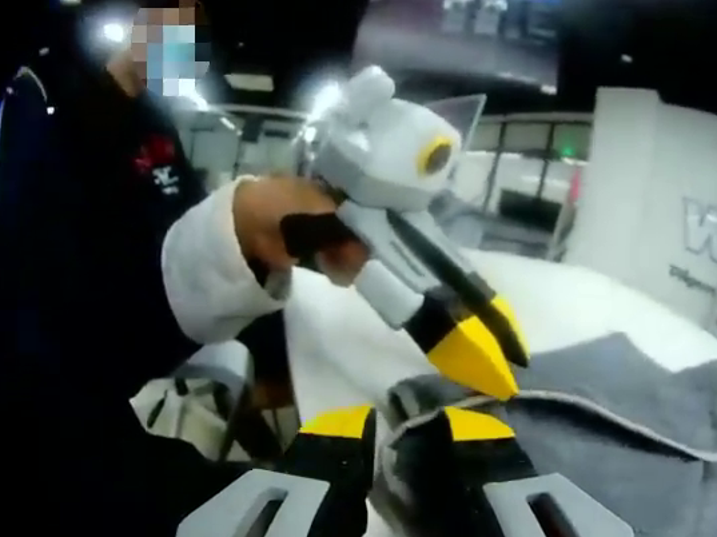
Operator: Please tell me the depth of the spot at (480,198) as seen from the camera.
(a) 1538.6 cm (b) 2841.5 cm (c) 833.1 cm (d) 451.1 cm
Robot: (d) 451.1 cm
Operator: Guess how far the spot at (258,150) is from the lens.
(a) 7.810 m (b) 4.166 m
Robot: (b) 4.166 m
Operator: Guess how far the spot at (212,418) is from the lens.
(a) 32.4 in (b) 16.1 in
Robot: (a) 32.4 in
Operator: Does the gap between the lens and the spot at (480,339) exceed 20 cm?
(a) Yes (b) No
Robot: (b) No
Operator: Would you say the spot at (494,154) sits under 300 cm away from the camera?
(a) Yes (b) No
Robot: (b) No
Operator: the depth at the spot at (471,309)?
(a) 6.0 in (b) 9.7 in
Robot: (a) 6.0 in
